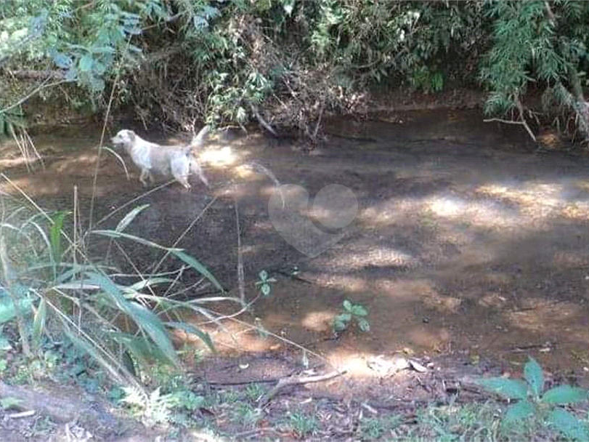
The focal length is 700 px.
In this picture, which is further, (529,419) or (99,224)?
(99,224)

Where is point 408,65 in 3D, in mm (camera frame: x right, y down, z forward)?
(1030, -1406, 6291)

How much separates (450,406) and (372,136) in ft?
12.1

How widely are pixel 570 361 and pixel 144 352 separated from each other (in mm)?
1900

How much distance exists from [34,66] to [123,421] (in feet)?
10.7

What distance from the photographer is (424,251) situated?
4215mm

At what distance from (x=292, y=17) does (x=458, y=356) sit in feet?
12.4

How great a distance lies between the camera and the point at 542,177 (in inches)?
200

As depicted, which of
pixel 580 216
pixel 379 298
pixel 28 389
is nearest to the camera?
pixel 28 389

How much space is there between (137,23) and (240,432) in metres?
1.86

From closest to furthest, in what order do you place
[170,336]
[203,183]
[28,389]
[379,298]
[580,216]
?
[28,389]
[170,336]
[379,298]
[580,216]
[203,183]

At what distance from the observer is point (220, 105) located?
6.02m

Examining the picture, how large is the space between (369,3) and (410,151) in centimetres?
129

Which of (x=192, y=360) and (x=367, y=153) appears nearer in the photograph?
(x=192, y=360)

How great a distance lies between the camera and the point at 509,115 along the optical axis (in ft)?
20.0

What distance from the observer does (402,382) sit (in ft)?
9.95

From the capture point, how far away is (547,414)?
2.40m

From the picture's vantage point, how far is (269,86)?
19.5ft

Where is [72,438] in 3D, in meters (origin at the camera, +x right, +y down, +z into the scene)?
(-0.65, 0.63, 2.06)

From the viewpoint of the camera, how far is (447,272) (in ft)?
13.0

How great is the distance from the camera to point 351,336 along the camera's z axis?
11.4 ft

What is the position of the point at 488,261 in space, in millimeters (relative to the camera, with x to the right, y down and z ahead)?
(1131, 235, 4053)
